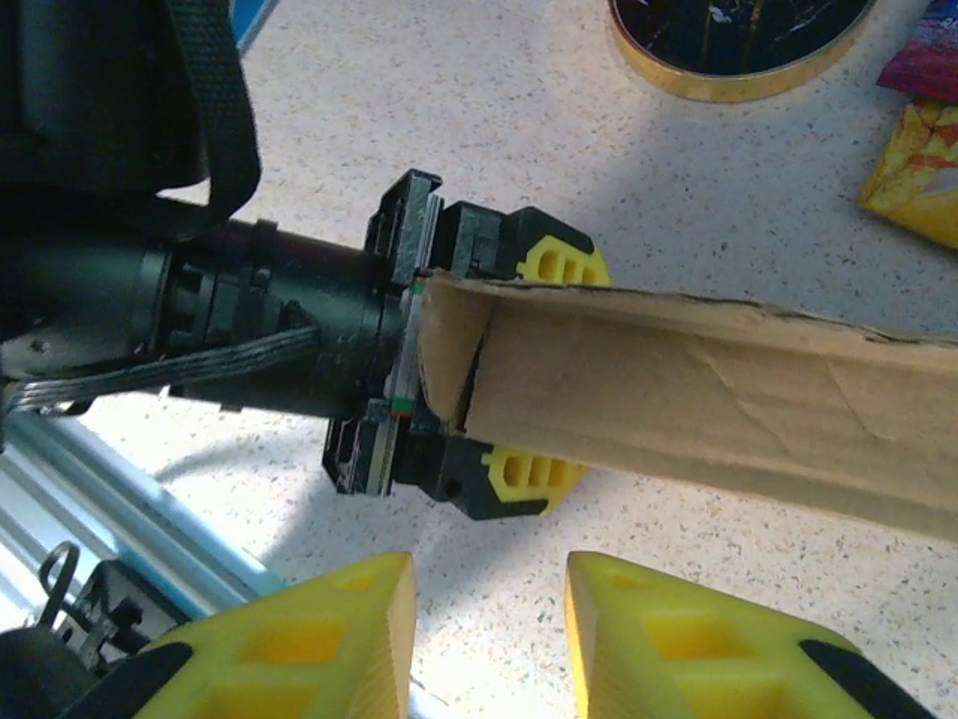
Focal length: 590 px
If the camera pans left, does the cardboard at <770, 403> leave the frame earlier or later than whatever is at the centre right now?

earlier

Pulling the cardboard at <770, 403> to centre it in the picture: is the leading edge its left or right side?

left

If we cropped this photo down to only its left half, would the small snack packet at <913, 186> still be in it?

no

